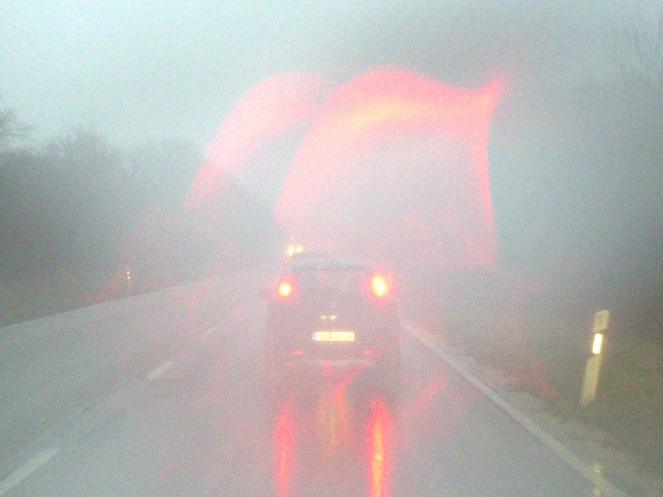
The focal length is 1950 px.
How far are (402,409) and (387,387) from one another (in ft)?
1.32

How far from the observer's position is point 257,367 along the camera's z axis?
2297 centimetres

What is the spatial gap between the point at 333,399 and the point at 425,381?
1.11 m

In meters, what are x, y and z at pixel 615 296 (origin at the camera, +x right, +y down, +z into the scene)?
(2.73, 0.46, 18.76)

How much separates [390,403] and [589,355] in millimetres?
4777

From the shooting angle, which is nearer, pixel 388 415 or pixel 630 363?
pixel 630 363

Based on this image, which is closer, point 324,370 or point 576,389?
point 576,389

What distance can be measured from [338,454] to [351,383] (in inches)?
33.4

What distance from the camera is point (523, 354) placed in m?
19.0

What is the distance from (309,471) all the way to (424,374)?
1762 millimetres

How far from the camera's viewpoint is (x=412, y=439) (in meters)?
23.0

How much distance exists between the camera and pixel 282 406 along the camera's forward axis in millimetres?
22944

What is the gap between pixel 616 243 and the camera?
1882cm

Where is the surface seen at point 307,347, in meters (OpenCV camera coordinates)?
(-0.28, 1.16, 23.04)

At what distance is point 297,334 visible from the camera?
23023 millimetres

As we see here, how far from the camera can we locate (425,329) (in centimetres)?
2303

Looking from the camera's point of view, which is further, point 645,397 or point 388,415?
point 388,415

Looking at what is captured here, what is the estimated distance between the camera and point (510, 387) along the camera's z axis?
62.1 ft

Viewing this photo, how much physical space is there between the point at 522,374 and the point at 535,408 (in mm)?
365

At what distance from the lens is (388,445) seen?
75.6ft

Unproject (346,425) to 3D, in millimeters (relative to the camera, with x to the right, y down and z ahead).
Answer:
(178, 2079, 23025)
